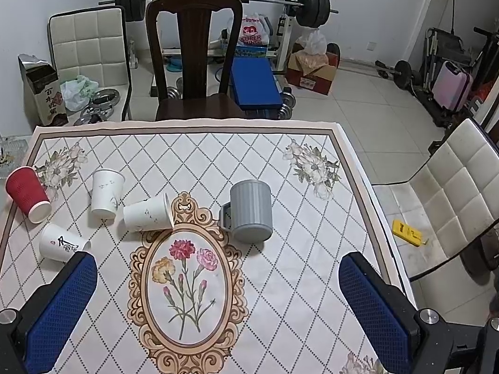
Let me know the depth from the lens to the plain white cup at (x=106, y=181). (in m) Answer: 0.560 metres
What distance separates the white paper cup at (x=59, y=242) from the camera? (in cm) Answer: 46.3 centimetres
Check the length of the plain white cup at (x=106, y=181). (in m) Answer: 0.101 metres
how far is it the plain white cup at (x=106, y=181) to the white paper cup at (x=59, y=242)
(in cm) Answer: 16.0 centimetres
